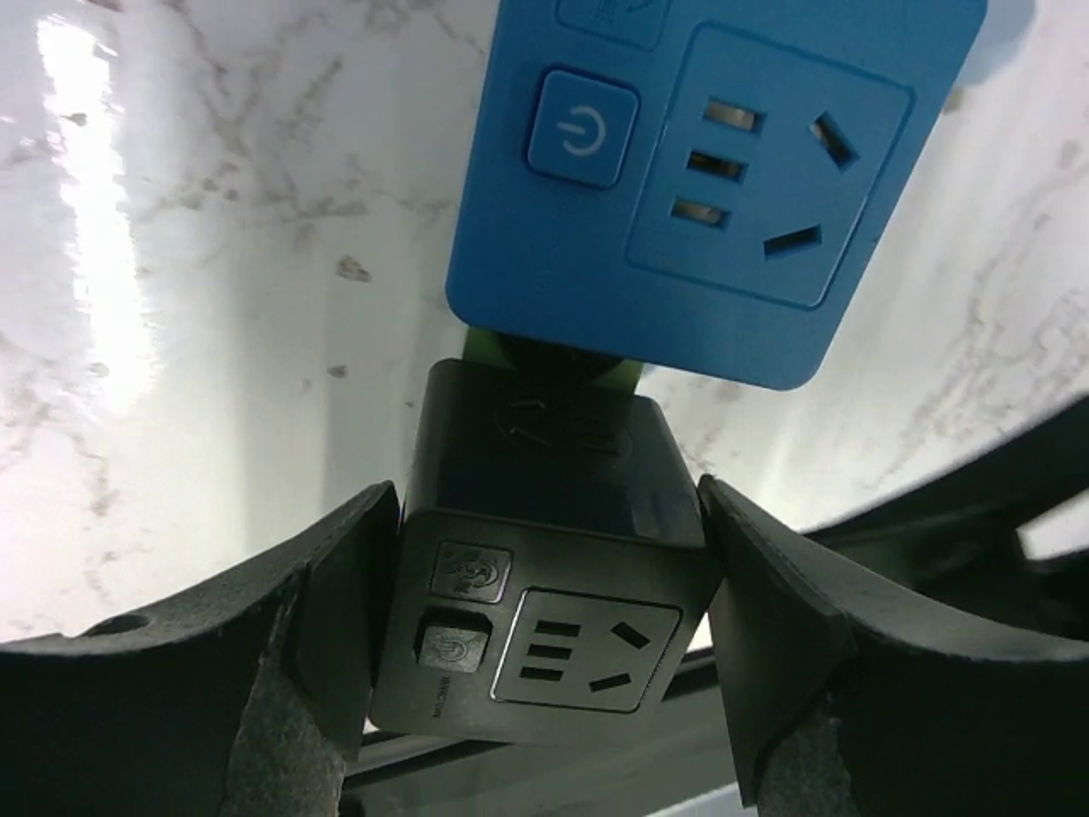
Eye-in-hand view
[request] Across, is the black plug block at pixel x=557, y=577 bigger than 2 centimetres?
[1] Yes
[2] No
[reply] [1] Yes
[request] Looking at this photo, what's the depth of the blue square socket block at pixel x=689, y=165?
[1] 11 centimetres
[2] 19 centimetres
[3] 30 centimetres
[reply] [1] 11 centimetres
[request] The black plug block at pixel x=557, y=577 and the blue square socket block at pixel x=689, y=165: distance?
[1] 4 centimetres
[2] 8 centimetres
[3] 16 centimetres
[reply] [2] 8 centimetres
